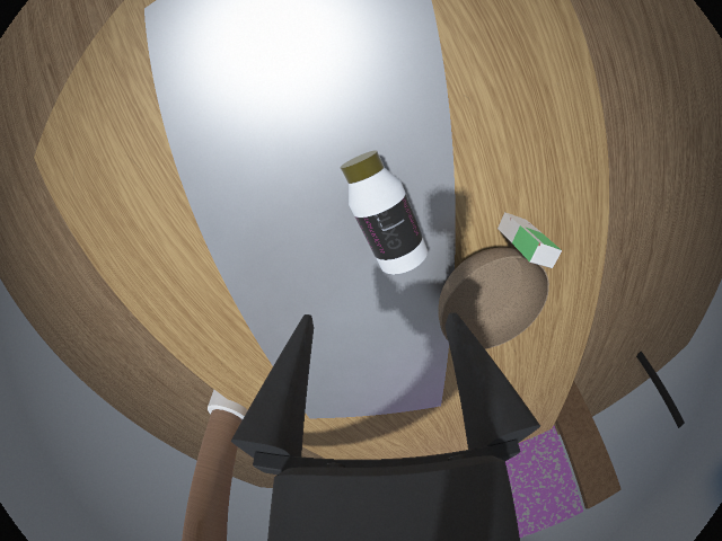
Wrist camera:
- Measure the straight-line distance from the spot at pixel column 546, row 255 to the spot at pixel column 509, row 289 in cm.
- 10.1 centimetres
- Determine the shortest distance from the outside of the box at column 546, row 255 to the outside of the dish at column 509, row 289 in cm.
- 0.5 centimetres
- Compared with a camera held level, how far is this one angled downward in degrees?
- 56 deg
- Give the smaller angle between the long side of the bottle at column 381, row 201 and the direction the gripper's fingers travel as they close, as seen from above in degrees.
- 65 deg
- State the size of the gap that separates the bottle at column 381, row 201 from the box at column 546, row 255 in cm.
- 7.9 centimetres
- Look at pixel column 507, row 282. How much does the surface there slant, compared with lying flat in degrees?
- 0 deg
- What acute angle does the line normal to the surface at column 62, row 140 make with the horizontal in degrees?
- 90 deg
